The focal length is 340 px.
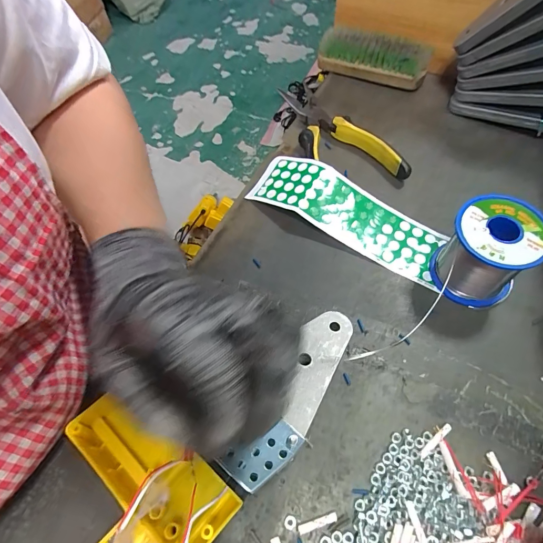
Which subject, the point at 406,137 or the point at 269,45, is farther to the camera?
the point at 269,45

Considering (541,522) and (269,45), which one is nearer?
(541,522)

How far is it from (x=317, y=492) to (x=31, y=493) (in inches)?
7.54

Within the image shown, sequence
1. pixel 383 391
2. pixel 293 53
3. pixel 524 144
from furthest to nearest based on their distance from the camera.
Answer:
pixel 293 53 > pixel 524 144 > pixel 383 391

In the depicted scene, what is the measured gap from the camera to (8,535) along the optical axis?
215mm

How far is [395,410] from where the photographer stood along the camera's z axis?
23.7 cm

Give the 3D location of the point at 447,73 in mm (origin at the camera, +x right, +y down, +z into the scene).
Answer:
(226, -250, 430)

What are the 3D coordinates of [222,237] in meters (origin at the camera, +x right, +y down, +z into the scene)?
(-0.046, -0.032, 0.329)

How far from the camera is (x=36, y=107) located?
9.58 inches

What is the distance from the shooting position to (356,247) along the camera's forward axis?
31.0 centimetres

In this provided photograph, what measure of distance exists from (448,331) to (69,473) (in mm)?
300

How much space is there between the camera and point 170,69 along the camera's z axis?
206.5 centimetres

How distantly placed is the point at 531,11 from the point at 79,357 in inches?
18.74

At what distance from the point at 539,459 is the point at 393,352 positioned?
0.381 ft

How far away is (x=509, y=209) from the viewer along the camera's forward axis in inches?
9.67

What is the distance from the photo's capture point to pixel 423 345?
26.1cm

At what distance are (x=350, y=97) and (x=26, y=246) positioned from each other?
373mm

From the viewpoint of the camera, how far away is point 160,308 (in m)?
0.155

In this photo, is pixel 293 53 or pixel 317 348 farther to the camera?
pixel 293 53

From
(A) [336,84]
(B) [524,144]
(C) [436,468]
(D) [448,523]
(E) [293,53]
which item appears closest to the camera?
(D) [448,523]

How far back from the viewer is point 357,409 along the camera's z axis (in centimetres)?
23.9

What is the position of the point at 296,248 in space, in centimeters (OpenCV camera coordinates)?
(2.5, -2.0, 31.7)

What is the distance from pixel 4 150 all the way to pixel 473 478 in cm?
33.7
